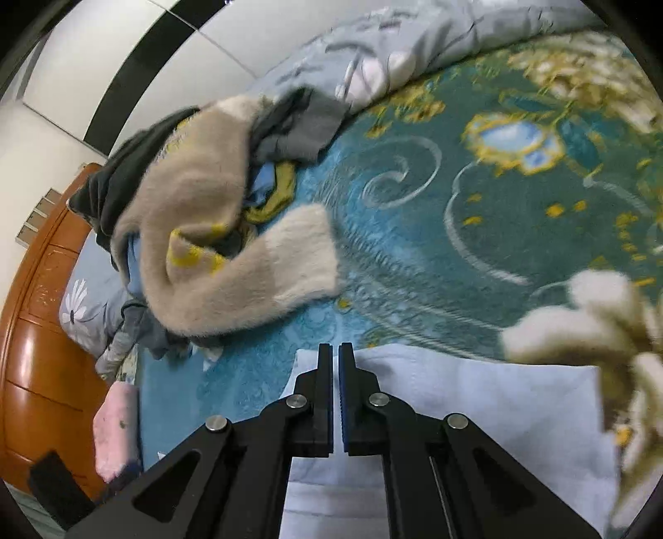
Input: What distance separates point (357, 100) from the camera? Reply in plain English.
Output: It's roughly 24.3cm from the lens.
Input: Point (385, 384) and point (161, 261): how much farther off is the second one? Reply in plain English.
Output: Point (161, 261) sits 13.4cm further back.
Input: Report the depth value at point (542, 228). Reply in plain English.
Output: About 10.2cm from the camera.
Input: depth from camera for point (283, 241)
Reply in plain English.
Output: Estimated at 17.8cm.
Input: Length of the straight line joining point (542, 228) and point (385, 384)? Reply in plain English.
Output: Close to 12.1cm.
Input: Identify whichever of point (397, 439) and point (424, 302) lies farther from the camera. Reply in plain English.
Output: Point (424, 302) is further.
